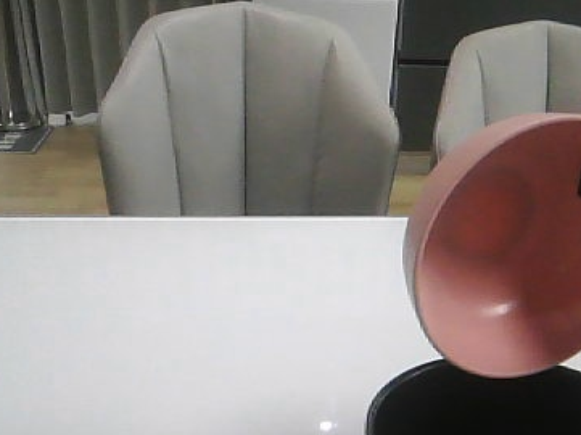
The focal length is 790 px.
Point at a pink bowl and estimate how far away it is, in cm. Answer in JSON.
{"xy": [519, 271], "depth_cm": 42.0}
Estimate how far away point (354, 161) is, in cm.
131.5
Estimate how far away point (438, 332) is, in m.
0.38
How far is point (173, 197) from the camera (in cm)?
132.3
